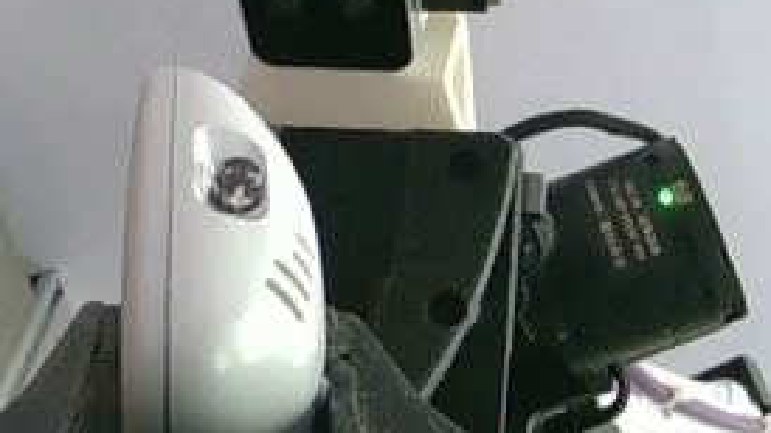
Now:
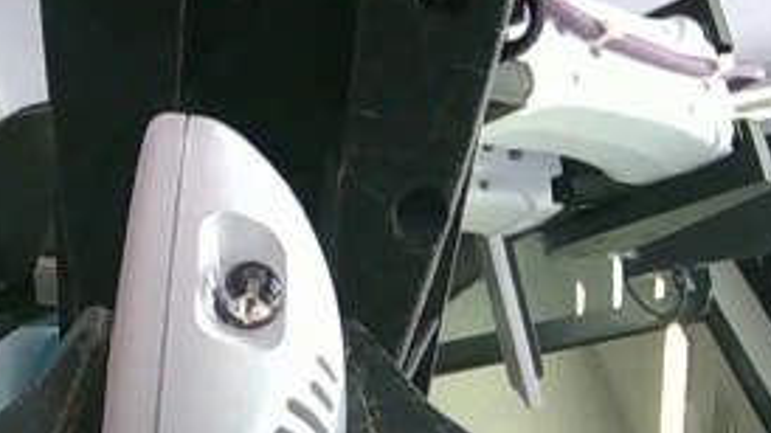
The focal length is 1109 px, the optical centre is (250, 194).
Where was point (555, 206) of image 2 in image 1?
out of view
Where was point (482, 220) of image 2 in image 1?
out of view
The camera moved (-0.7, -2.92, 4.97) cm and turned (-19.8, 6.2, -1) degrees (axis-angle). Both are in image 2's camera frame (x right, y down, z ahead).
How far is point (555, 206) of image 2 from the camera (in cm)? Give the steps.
Same point in image 1: out of view, so can't triangulate
Depth: about 50.7 cm
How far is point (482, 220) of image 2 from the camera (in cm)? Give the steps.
Same point in image 1: out of view, so can't triangulate
Depth: about 52.4 cm
